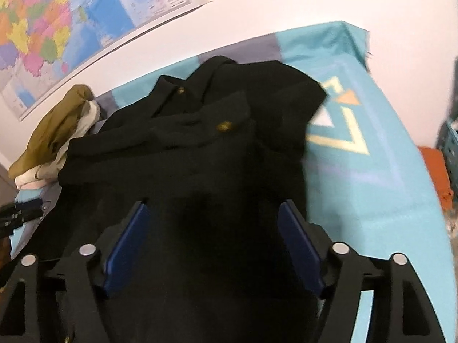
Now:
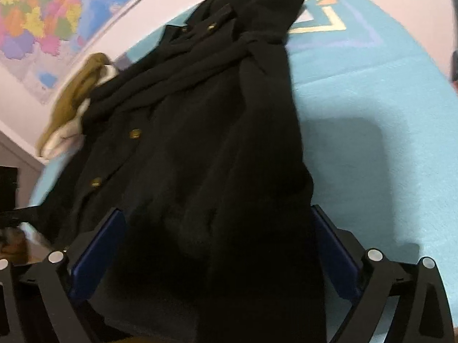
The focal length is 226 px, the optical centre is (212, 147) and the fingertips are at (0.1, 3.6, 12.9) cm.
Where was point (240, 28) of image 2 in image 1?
[258, 131]
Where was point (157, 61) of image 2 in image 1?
[155, 147]
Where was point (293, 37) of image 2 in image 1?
[309, 148]
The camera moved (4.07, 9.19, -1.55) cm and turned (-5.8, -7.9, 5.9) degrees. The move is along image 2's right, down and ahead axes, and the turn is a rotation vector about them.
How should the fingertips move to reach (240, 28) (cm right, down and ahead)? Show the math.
In image 1: (258, 131)
Lens distortion: too large to triangulate
Depth by eye ≈ 21.7 cm
Right of the camera ≈ 3.0 cm
Down from the camera ≈ -12.8 cm
Offset = (right, down, depth) - fingertips = (3.0, -12.8, 21.7) - (0.1, 3.6, 12.9) = (2.9, -16.4, 8.8) cm
Between the fingers? no
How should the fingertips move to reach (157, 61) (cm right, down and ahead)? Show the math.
In image 1: (155, 147)
Lens distortion: too large to triangulate
Depth by eye ≈ 28.5 cm
Right of the camera ≈ -7.5 cm
Down from the camera ≈ -11.7 cm
Offset = (right, down, depth) - fingertips = (-7.5, -11.7, 28.5) - (0.1, 3.6, 12.9) = (-7.6, -15.3, 15.6) cm
Between the fingers? no
